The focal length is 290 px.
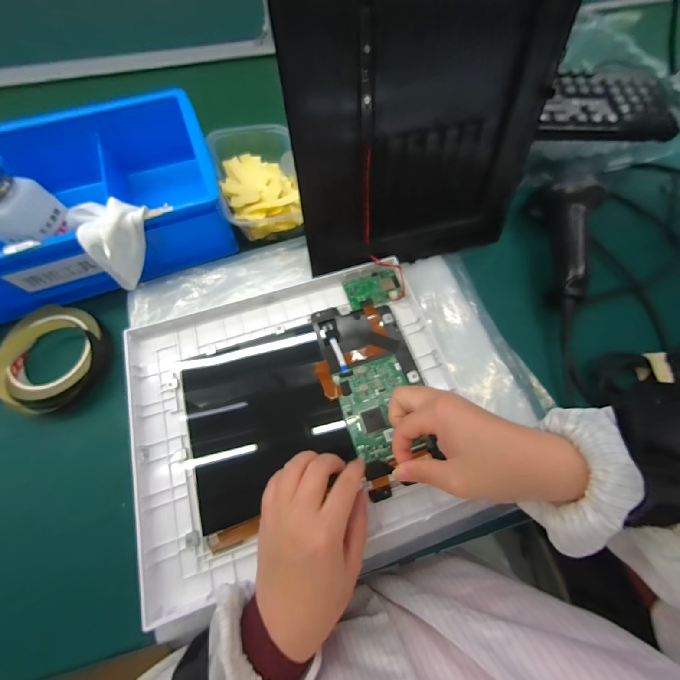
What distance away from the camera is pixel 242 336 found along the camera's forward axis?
31.2 centimetres

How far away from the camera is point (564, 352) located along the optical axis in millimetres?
318

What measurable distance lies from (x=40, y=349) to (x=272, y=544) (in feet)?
1.11

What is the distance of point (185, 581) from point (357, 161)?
38.0 centimetres

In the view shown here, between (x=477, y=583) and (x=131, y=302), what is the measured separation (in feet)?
1.39

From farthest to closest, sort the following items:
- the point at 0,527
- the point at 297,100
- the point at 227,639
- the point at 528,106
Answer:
the point at 0,527, the point at 528,106, the point at 297,100, the point at 227,639

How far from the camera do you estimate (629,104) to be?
351 millimetres

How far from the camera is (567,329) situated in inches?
12.48

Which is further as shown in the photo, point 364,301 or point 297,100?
point 364,301

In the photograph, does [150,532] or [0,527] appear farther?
[0,527]

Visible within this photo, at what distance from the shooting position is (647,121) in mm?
342

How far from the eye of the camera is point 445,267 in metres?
0.36

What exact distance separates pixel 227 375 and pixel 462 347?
3.122ft

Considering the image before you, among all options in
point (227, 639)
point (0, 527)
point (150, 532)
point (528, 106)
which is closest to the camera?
point (227, 639)

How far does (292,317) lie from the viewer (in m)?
0.32

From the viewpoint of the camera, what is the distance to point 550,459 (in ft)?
0.55

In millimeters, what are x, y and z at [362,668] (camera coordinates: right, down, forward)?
(15, 212, 185)

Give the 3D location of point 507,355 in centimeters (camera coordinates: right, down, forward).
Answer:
(18.4, 1.7, 31.6)

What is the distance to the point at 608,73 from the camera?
37.1 centimetres

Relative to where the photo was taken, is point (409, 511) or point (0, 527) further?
point (0, 527)

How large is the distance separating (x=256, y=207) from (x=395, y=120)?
0.18 meters

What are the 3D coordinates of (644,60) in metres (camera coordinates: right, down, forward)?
(0.442, -0.405, 0.417)

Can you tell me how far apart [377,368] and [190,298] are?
22.2 centimetres
